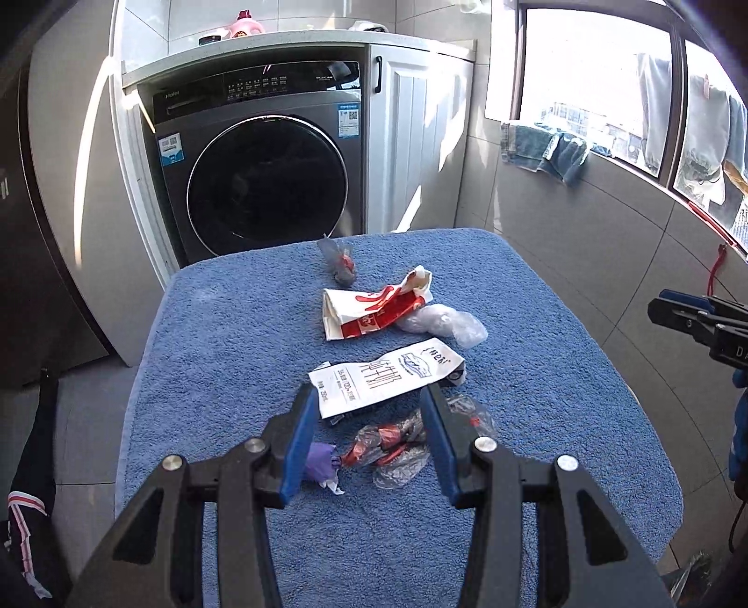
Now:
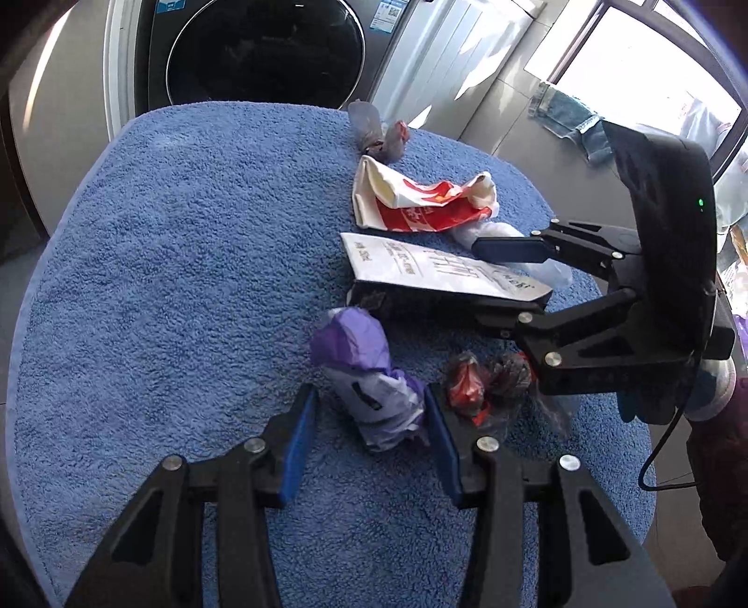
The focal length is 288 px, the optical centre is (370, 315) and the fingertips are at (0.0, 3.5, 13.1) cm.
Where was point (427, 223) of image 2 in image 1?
[376, 323]
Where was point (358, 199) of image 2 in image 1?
[326, 320]
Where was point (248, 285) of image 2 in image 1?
[262, 387]
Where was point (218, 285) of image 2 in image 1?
[247, 389]
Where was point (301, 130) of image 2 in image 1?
[291, 270]
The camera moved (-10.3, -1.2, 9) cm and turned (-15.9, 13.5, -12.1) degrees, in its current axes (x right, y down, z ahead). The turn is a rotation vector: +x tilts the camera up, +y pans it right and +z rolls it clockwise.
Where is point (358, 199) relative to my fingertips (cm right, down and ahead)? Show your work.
Match in image 1: (326, 320)
Lens distortion: small
With the camera's turn undone = (326, 320) rotated by (15.9, -13.5, 12.1) degrees = (258, 218)
Disparity in x = 258 - 358 = -100 px
Pixels from centre = 258 - 370 = -112 px
Depth = (focal length * move right - pixels from centre * move ahead) / disparity = (288 * (-10.3) - (-112) * 9) / (-100) = (-2966.4 - (-1008)) / (-100) = -1958.4 / (-100) = 19.6 cm
Right of the camera: about -0.8 cm
Down from the camera: about -8.4 cm
From the fingertips = (right, down, depth) - fingertips = (-0.8, -8.4, 19.6) - (0.0, 3.5, 13.1) = (-0.8, -11.9, 6.5) cm
If I closed now, would that point be between the fingertips? no
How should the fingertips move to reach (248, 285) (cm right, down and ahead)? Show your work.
Match in image 1: (262, 387)
Lens distortion: too large to triangulate
Depth by eye: about 14.3 cm
Right of the camera: about -6.5 cm
Down from the camera: about -1.6 cm
From the fingertips = (right, down, depth) - fingertips = (-6.5, -1.6, 14.3) - (0.0, 3.5, 13.1) = (-6.5, -5.1, 1.2) cm
If I closed now, would that point be between the fingertips? no
